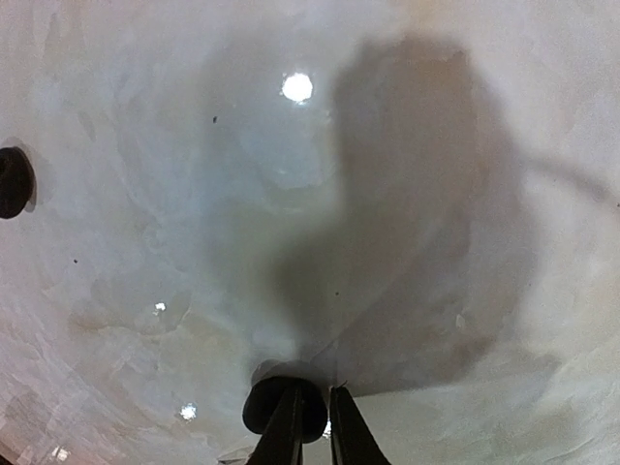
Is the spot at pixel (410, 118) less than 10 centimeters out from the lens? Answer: Yes
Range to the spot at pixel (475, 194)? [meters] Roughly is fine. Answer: Roughly 0.07 meters from the viewpoint.
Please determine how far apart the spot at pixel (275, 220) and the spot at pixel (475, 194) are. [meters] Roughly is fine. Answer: Somewhere around 0.05 meters.
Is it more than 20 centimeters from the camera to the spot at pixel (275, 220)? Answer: No
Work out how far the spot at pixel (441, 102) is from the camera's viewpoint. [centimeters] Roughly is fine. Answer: The depth is 7 centimeters.
